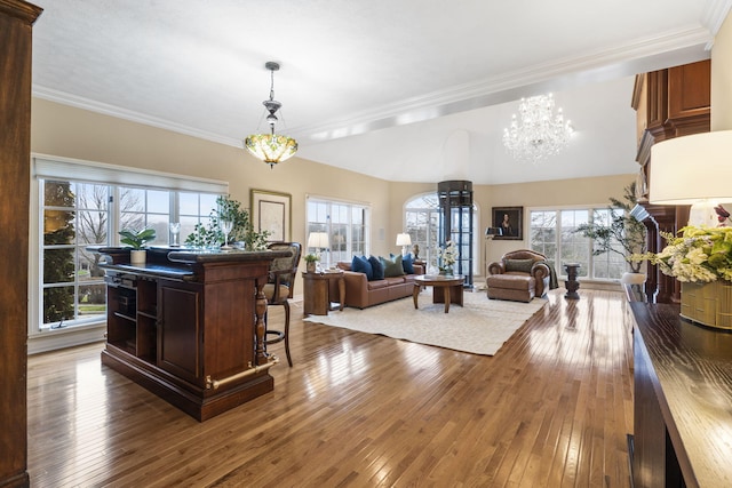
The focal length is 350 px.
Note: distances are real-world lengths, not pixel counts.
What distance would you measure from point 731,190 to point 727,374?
2.75ft

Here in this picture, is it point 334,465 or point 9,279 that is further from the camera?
point 334,465

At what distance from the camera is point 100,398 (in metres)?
2.71

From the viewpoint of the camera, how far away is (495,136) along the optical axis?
325 inches

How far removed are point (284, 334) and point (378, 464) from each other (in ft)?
6.15

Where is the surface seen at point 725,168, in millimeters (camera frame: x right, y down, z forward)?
(1443, -303, 1398)

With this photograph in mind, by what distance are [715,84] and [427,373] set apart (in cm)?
306

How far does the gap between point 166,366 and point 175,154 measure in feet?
11.2

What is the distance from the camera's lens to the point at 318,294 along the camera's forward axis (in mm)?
5438

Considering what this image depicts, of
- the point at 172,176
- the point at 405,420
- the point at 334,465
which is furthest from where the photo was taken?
the point at 172,176

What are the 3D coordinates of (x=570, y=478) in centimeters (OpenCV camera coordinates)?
(108, 124, 184)

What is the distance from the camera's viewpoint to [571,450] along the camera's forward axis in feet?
6.79

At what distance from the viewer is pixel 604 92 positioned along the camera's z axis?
21.5 ft

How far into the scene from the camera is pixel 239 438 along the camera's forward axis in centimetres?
219

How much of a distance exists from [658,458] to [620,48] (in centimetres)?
313

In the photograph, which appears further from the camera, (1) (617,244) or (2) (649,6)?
(1) (617,244)

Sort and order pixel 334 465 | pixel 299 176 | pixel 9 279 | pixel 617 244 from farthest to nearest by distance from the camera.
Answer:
pixel 617 244 → pixel 299 176 → pixel 334 465 → pixel 9 279

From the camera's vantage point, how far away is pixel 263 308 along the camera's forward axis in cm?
277

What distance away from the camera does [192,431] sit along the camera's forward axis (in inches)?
89.0

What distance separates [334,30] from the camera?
2.74 metres

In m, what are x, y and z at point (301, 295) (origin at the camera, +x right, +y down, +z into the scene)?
(-1.31, 1.04, 7.07)

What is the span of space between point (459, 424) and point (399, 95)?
3358 millimetres
